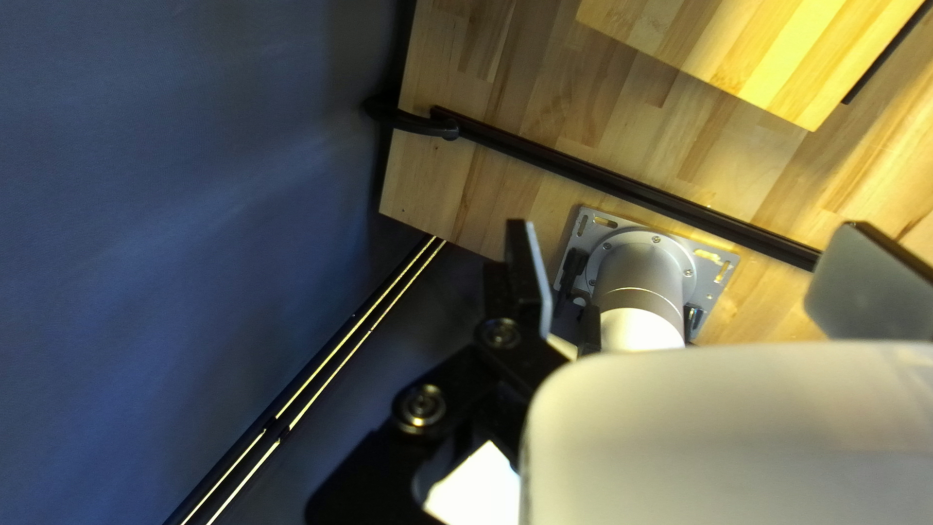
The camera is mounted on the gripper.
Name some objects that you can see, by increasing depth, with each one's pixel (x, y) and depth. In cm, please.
1. wooden board: [795, 61], 34.7 cm
2. black metal bar: [747, 235], 55.3 cm
3. wooden board: [526, 68], 56.0 cm
4. black metal bar: [209, 496], 57.2 cm

